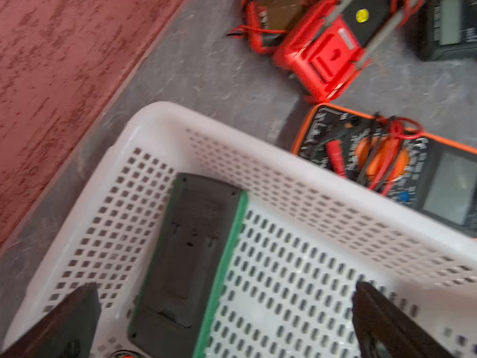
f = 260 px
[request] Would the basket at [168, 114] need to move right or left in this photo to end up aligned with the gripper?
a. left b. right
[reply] b
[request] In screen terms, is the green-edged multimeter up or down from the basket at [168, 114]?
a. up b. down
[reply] b
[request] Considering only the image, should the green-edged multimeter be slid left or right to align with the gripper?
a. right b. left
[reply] a
